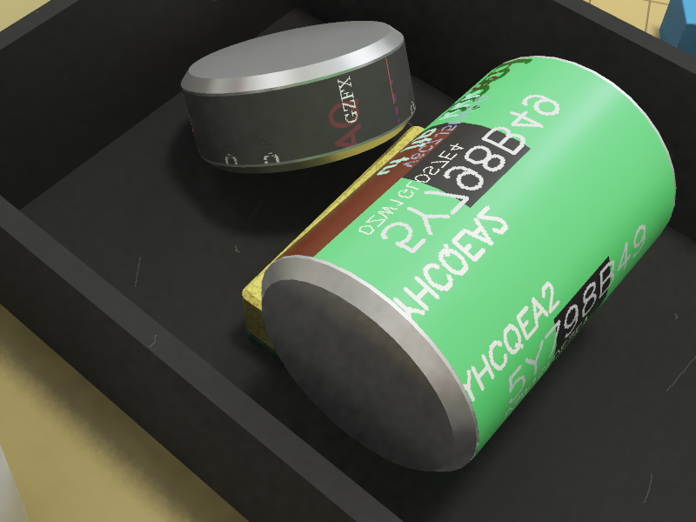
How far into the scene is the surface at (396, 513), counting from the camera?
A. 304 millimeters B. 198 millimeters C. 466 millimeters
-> A
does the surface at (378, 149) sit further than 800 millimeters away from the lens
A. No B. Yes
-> A
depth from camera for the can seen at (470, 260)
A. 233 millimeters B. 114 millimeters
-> A
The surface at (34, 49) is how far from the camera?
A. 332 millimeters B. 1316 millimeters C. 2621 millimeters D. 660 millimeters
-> A
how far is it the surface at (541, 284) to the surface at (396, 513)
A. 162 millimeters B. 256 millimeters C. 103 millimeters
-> C
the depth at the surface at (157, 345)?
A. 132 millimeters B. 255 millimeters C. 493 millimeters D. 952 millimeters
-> B
